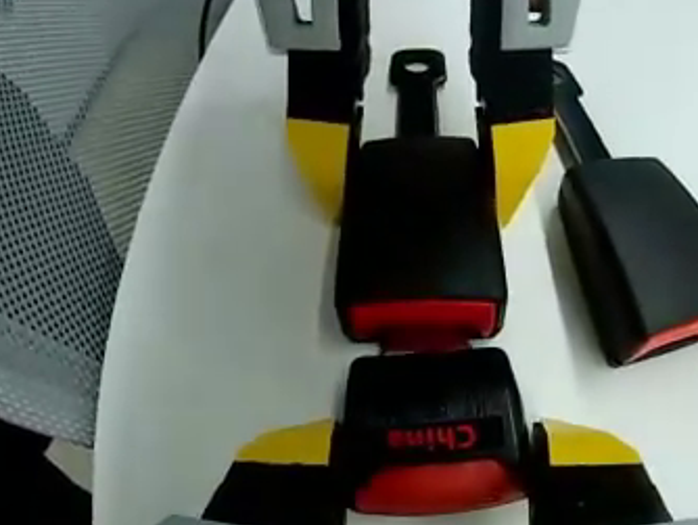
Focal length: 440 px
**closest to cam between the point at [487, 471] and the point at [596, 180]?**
The point at [487, 471]

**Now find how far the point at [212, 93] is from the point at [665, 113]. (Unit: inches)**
9.5 inches

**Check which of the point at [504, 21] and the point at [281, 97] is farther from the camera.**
The point at [281, 97]

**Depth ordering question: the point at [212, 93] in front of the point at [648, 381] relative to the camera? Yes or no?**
No

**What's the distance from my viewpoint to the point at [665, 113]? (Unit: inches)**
6.9 inches

